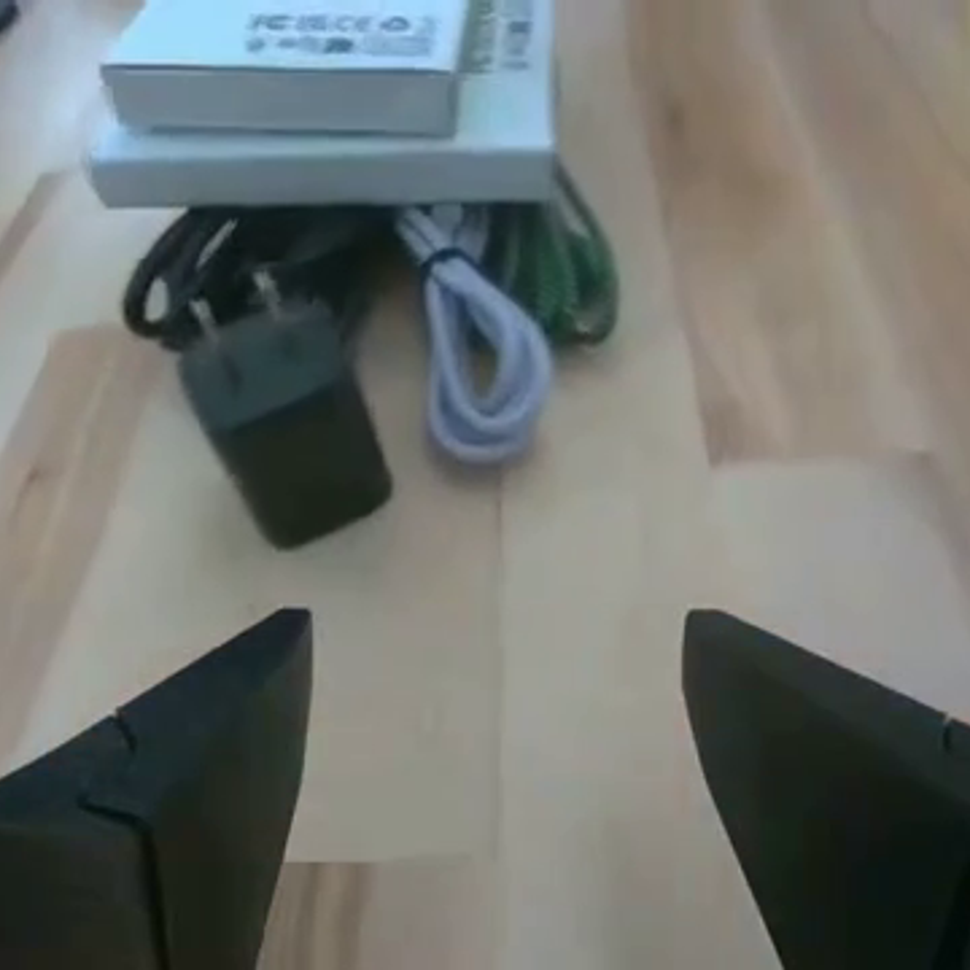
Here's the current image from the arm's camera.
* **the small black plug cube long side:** 1.9 inches
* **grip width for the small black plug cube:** 1.2 inches
